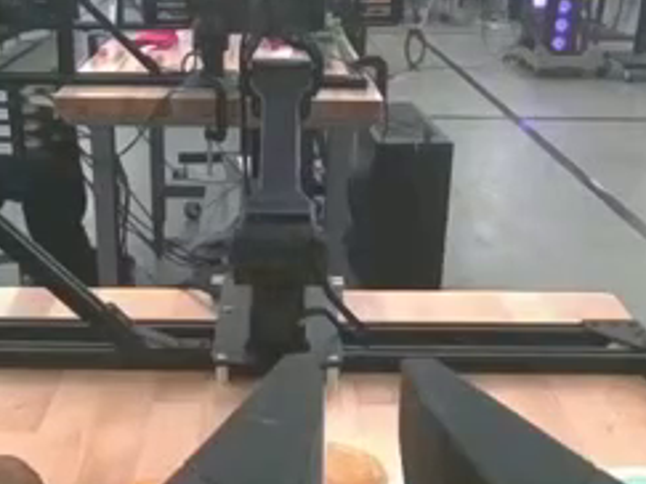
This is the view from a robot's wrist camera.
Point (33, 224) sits 2.2 m from the camera.
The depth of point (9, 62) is 2.1 m.
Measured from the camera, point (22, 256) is 0.8 m away.
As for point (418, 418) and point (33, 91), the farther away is point (33, 91).
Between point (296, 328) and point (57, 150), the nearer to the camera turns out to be point (296, 328).
